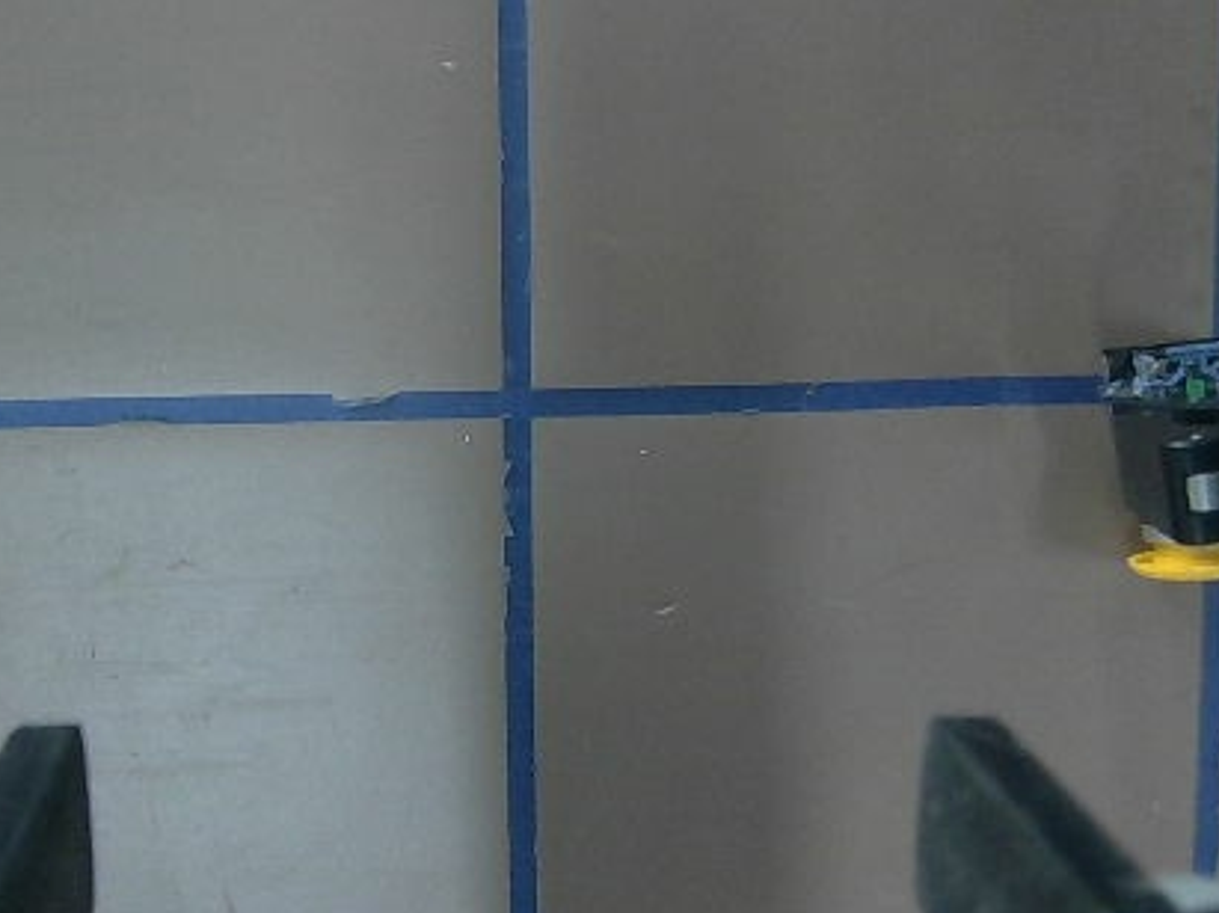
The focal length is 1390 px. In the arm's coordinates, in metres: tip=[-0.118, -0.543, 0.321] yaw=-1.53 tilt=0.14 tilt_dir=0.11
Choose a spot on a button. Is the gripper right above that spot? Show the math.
Button: pixel (1196, 564)
Spot straight below the gripper: (470, 460)
Offset right in the image: about 0.237 m
Offset up in the image: about -0.036 m
Image right, in the arm's axes = (cos(yaw), sin(yaw)) = (cos(-1.53), sin(-1.53)) = (0.041, -0.999)
Image up, in the arm's axes = (-sin(yaw), cos(yaw)) = (0.999, 0.041)
Move = offset right * image right + offset up * image up = 0.237 * (0.041, -0.999) + (-0.036) * (0.999, 0.041) = (-0.026, -0.238) m
Target = tip + move = (-0.118, -0.543) + (-0.026, -0.238) = (-0.144, -0.781) m
Length of the move = sqrt((-0.026)^2 + (-0.238)^2) = 0.239 m
Lined up (within 0.02 m)? 0.239 >= 0.02, so no
